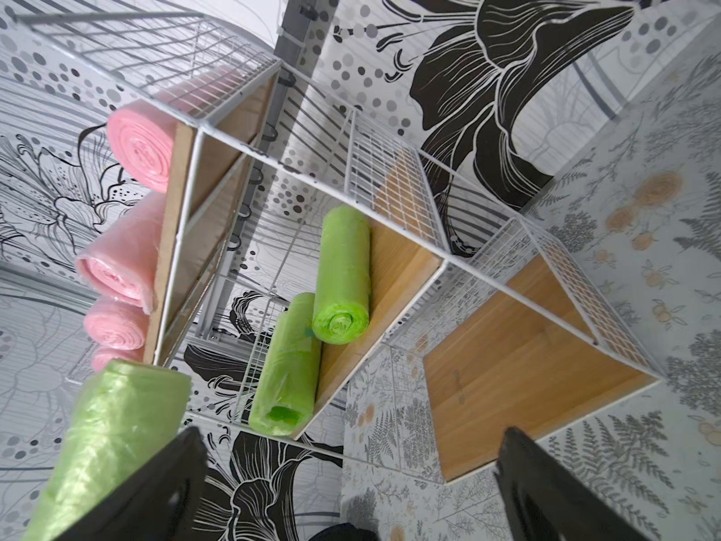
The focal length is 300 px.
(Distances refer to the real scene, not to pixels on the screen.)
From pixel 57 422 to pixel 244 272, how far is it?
0.430 m

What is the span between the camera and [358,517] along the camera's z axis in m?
0.595

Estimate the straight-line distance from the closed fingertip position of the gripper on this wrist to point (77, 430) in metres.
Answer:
0.153

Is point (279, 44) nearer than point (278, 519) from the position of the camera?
Yes

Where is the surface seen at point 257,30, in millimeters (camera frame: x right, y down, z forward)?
(-131, -285, 382)

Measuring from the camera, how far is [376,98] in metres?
0.434

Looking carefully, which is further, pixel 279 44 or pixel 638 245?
pixel 279 44

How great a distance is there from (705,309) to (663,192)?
125 millimetres

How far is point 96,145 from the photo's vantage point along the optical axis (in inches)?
18.77

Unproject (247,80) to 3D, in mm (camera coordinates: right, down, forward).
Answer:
(-81, -127, 215)

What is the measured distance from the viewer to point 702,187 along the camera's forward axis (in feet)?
0.980

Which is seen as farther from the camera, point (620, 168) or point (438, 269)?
point (620, 168)

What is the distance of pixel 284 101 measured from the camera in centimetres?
39.8

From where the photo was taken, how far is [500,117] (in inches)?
17.42

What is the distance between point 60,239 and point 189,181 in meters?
0.683

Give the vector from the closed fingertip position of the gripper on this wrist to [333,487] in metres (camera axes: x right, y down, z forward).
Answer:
(-0.066, 0.443, 0.644)

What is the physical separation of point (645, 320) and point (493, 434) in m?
0.203

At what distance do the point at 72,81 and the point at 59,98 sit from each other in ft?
0.127

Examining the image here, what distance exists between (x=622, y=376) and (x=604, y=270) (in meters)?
0.116

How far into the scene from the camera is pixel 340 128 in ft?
1.517

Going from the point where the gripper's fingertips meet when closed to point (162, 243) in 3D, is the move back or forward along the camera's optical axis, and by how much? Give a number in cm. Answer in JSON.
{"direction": "forward", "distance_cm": 9.5}

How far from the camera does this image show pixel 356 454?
26.98 inches

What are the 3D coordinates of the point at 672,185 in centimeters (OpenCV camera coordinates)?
(32.0, -8.2, 32.1)

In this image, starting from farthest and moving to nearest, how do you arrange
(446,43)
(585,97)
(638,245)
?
(585,97) > (446,43) > (638,245)

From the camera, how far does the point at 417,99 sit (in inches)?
17.10

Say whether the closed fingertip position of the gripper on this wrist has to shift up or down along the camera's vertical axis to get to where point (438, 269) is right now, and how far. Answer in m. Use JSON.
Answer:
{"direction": "up", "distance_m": 0.051}

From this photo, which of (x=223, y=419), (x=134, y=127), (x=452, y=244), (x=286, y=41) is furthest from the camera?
(x=223, y=419)
